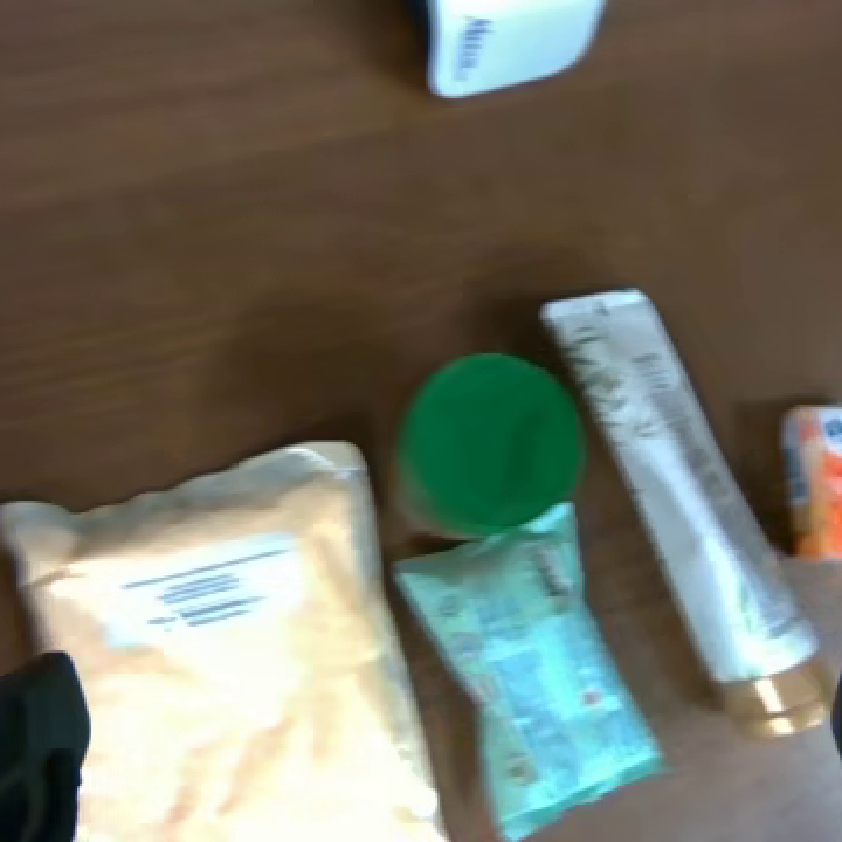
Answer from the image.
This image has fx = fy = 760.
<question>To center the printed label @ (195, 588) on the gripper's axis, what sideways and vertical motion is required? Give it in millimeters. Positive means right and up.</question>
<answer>-109, -123</answer>
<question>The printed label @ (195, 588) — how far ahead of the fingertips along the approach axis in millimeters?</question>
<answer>175</answer>
